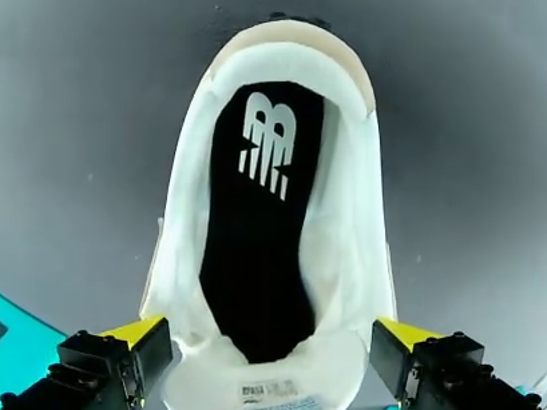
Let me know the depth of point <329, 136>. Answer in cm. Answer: 14.6 cm
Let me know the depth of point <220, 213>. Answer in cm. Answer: 16.3 cm
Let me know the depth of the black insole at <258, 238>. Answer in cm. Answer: 16.7 cm
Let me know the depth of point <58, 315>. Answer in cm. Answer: 24.9 cm
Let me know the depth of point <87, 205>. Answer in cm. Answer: 20.6 cm
